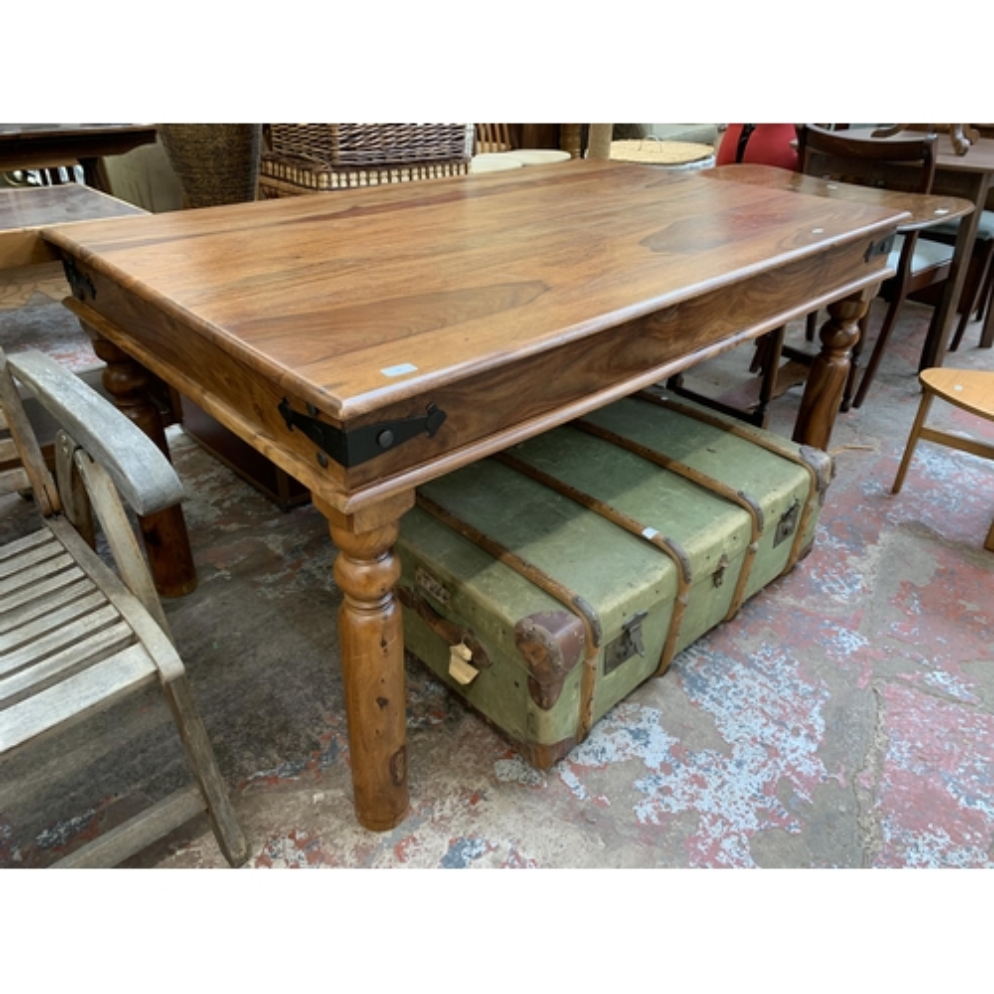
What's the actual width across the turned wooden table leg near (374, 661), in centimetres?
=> 10.1 cm
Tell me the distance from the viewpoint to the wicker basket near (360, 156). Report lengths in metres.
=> 3.216 m
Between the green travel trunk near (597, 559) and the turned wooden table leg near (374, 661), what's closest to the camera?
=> The turned wooden table leg
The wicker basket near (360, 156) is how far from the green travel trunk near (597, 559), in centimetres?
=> 158.4 cm
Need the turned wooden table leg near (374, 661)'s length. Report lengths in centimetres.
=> 53.0 cm
